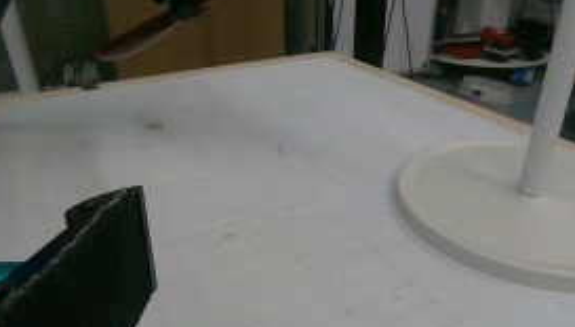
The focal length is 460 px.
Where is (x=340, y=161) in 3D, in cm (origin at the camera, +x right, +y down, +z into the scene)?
(5.0, -0.2, 43.1)

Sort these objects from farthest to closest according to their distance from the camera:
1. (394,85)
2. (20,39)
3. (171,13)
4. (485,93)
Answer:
1. (485,93)
2. (20,39)
3. (394,85)
4. (171,13)

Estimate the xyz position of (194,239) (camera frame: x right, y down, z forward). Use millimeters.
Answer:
(-65, 54, 327)

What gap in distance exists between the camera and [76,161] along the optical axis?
0.45m

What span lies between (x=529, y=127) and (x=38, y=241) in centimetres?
48.5

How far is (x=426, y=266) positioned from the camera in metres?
0.29

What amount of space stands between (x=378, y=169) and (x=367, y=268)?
14.3cm

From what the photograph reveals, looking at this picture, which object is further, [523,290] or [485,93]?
[485,93]

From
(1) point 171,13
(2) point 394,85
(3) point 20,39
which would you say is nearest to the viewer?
(1) point 171,13

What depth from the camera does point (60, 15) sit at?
2434mm

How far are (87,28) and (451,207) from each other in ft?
8.46

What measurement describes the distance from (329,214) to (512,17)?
12.598ft

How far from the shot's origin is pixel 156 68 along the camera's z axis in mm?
2099

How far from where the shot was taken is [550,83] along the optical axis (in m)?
0.31

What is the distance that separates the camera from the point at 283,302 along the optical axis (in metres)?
0.27

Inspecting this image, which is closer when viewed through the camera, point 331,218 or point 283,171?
point 331,218

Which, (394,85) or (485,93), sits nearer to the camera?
(394,85)

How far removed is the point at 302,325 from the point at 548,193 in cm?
22.8

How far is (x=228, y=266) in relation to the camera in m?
0.30

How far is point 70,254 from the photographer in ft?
0.22

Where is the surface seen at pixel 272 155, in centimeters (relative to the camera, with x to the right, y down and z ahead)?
(-1.3, -0.8, 44.8)

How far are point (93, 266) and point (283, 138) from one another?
1.368 ft

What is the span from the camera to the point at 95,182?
0.41 meters
